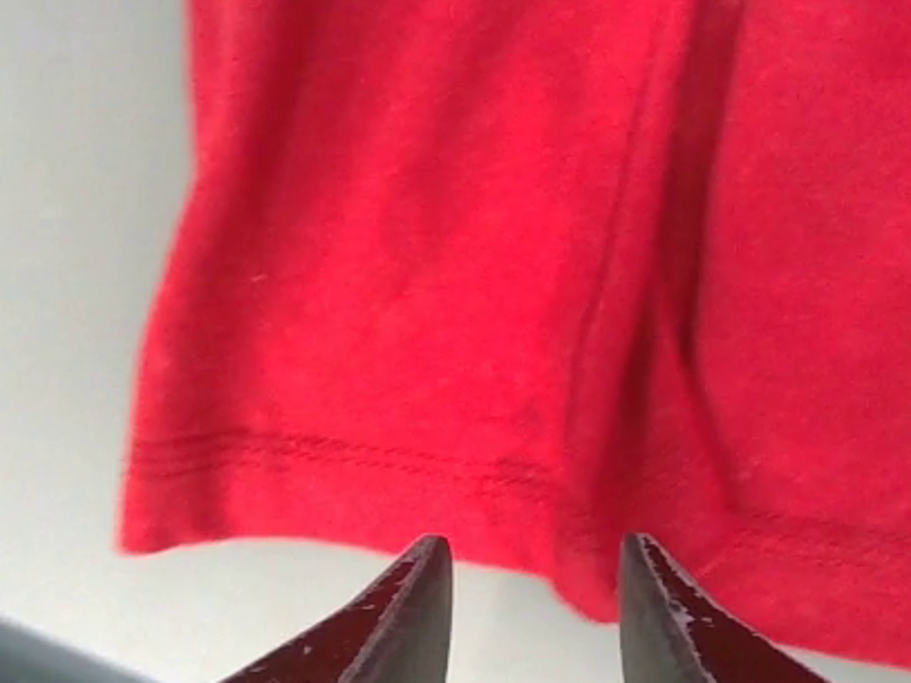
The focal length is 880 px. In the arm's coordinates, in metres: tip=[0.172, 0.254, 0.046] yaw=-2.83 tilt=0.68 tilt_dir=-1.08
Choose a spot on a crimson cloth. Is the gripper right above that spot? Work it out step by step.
Crimson cloth: pixel (811, 234)
Spot straight below the gripper: (555, 506)
Error right in the picture ≈ 0.047 m
Error up in the picture ≈ 0.054 m
Picture right, in the arm's axes = (cos(yaw), sin(yaw)) = (cos(-2.83), sin(-2.83)) = (-0.952, -0.307)
Picture up, in the arm's axes = (-sin(yaw), cos(yaw)) = (0.307, -0.952)
Move = error right × picture right + error up × picture up = 0.047 × (-0.952, -0.307) + 0.054 × (0.307, -0.952) = (-0.028, -0.066) m
Target = tip + move = (0.172, 0.254) + (-0.028, -0.066) = (0.144, 0.188) m
Distance to move = √((-0.028)² + (-0.066)²) = 0.072 m
Lined up (within 0.02 m)? 0.072 ≥ 0.02, so no
